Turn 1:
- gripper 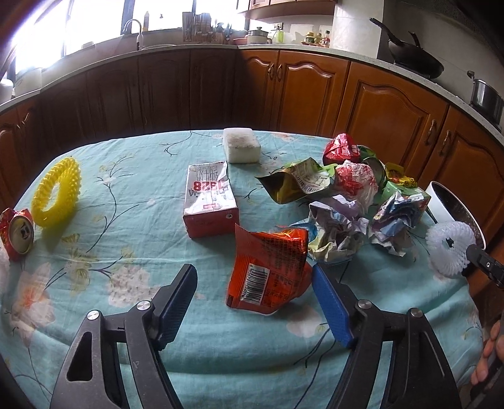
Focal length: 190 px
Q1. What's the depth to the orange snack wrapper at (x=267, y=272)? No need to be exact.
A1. 5 inches

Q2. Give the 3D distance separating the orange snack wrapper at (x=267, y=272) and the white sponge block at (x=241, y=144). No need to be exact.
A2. 8 inches

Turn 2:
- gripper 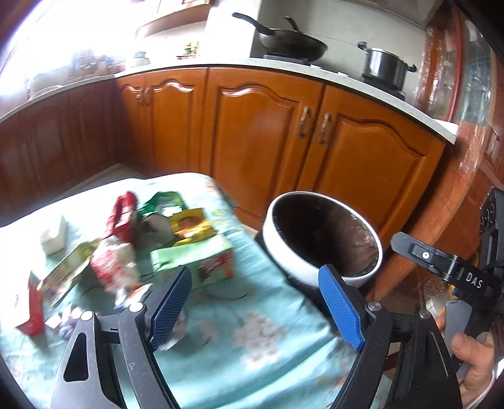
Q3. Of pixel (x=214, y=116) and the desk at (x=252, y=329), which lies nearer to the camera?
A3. the desk at (x=252, y=329)

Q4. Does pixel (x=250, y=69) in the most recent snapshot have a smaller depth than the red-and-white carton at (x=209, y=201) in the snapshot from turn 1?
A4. no

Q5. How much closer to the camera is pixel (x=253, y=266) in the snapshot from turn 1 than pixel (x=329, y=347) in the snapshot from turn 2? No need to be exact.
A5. 1 inch

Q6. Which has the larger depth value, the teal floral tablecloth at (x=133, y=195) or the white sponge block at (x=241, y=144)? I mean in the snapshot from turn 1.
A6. the white sponge block

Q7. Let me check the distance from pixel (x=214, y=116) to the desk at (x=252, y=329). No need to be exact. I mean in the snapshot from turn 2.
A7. 29 inches

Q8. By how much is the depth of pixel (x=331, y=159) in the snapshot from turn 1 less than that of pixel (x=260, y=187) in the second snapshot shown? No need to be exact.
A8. 20 inches

